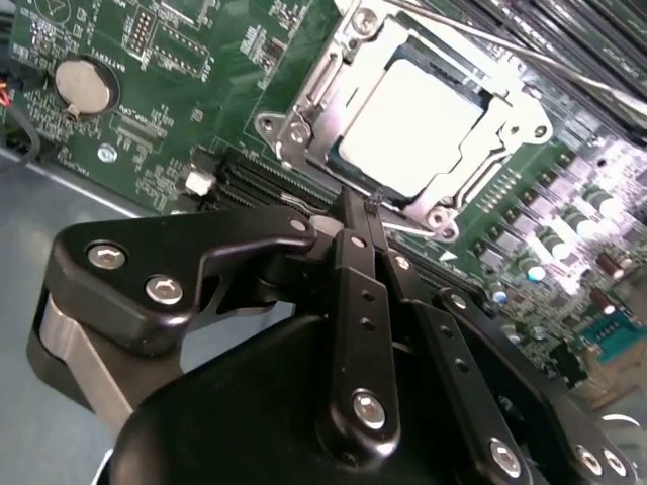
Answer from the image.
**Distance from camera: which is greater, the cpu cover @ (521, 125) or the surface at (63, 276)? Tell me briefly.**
That's the cpu cover @ (521, 125).

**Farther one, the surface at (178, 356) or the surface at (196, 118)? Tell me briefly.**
The surface at (196, 118) is the farther one.

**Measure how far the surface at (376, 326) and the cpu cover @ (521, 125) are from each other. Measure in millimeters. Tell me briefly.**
They're about 113 millimetres apart.

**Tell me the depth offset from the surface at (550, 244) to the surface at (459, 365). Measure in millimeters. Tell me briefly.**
My estimate is -94 millimetres.

